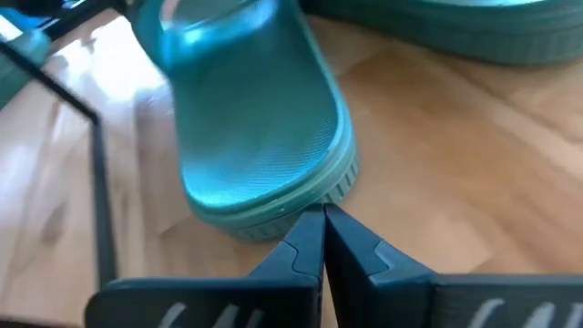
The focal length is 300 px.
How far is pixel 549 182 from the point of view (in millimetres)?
100

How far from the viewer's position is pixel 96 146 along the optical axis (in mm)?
227

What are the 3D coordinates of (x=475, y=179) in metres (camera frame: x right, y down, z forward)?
(0.067, 0.005, 0.110)

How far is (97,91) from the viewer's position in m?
0.29

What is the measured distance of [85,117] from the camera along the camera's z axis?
263mm

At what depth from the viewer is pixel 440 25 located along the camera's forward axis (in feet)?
0.46

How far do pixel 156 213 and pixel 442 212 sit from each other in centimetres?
14.0

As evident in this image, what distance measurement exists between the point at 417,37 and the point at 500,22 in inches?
1.79

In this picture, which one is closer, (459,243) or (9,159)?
(459,243)

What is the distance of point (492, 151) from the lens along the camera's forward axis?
11.3 centimetres

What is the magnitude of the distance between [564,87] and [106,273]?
8.77 inches

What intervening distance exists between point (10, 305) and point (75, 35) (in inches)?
16.66

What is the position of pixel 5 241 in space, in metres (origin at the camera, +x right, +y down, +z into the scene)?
(-0.195, 0.052, 0.197)

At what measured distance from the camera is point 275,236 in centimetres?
12.4

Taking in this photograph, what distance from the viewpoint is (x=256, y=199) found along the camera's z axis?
0.11 metres

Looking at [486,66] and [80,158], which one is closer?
[486,66]

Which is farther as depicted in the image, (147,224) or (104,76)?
(104,76)
